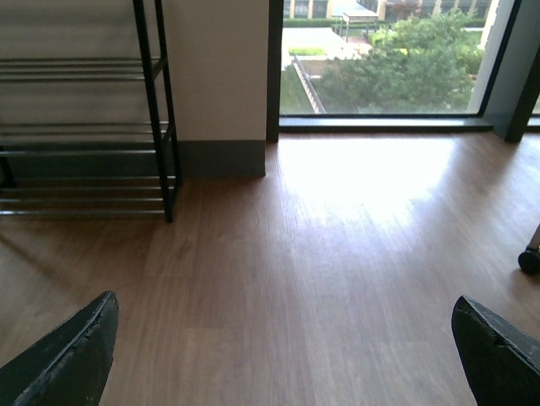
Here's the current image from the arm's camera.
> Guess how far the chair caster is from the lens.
88.3 centimeters
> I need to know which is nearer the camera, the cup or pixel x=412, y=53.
I can't tell, because I don't see any cup.
